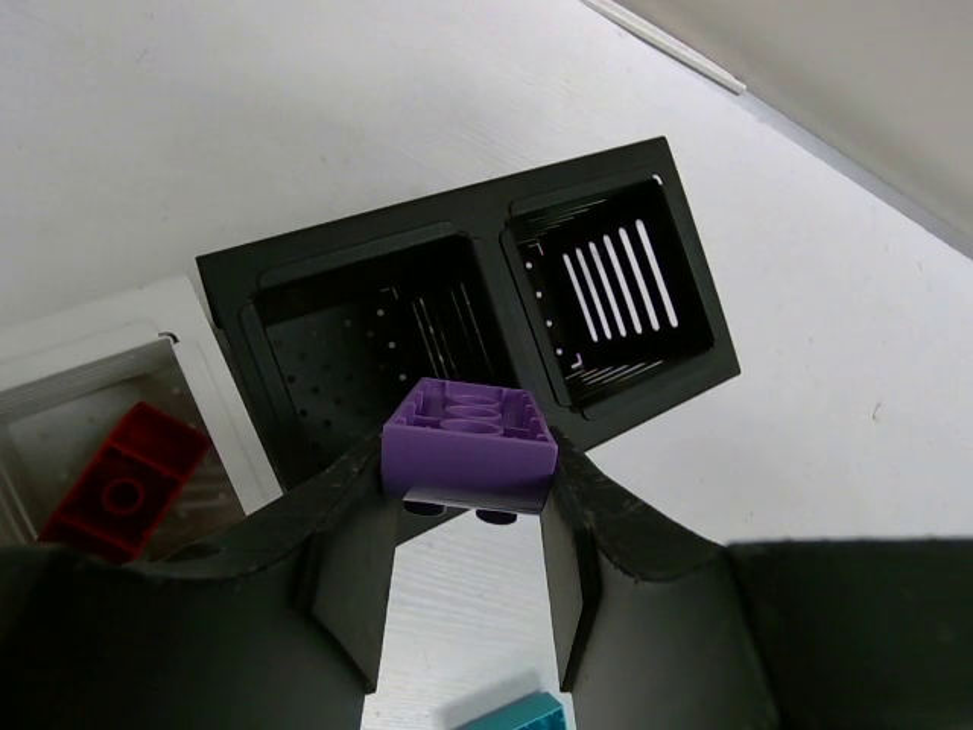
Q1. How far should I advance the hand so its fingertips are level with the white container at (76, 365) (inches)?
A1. 0.9 inches.

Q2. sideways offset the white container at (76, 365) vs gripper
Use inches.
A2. 4.2 inches to the left.

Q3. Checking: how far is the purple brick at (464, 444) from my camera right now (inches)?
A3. 4.6 inches.

